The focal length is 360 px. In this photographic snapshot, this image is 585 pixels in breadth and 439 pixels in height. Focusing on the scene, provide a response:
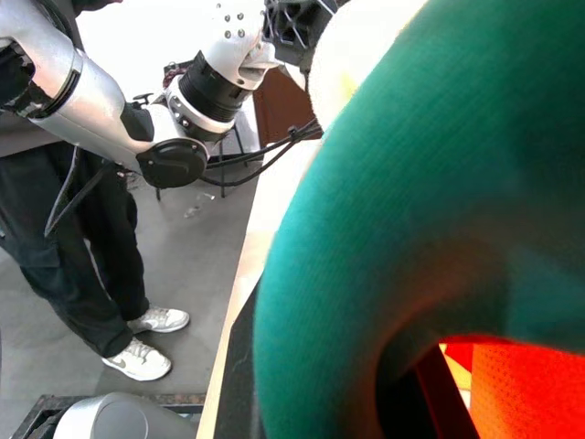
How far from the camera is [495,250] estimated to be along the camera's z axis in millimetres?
60

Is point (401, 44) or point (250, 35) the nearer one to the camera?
point (401, 44)

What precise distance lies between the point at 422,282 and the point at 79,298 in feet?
3.486

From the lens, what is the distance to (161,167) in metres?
0.336

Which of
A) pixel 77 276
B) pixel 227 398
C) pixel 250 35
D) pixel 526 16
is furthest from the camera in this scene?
pixel 77 276

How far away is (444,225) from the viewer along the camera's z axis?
0.056 metres

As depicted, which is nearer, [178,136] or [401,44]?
[401,44]

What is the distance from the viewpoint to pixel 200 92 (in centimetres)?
32.0

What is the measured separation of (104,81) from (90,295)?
0.821 metres

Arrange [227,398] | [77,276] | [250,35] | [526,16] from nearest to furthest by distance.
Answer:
[526,16] → [227,398] → [250,35] → [77,276]

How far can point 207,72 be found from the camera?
0.308 m

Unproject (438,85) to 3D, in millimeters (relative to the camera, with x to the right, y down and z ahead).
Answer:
(20, -18, 47)

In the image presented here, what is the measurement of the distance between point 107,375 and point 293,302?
4.160 feet

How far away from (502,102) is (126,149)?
32.3cm

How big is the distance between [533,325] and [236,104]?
0.309 metres

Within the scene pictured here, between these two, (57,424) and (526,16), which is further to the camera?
(57,424)

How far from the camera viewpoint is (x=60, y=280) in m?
0.898

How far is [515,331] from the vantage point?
0.224 ft

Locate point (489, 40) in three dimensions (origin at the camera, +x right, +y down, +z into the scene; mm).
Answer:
(26, -23, 45)

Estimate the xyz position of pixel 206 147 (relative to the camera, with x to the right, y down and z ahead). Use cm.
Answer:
(-8.0, -7.0, 35.1)

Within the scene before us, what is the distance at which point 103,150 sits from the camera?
315mm

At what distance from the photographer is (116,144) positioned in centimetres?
31.1

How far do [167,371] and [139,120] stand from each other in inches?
38.60
